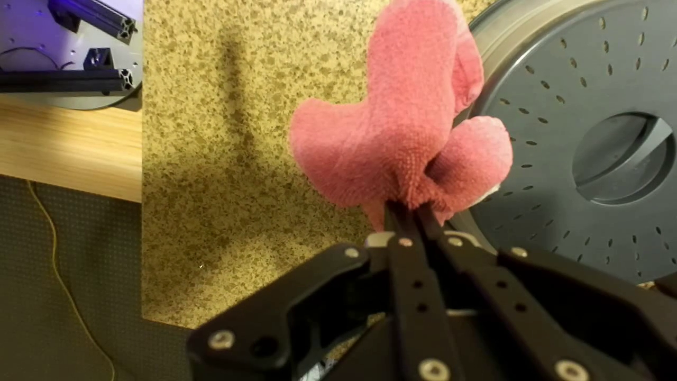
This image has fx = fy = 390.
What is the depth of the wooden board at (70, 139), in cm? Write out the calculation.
Physical size ≈ 11.4 cm
Endpoints: (66, 187), (74, 110)
Size in the image = √((74 − 66)² + (187 − 110)²) = 77 px
Depth = focal length × physical size / size in the image = 390 × 11.4 / 77 = 57.7 cm
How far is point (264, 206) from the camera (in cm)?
39.4
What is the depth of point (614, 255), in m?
0.290
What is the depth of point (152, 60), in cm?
35.5
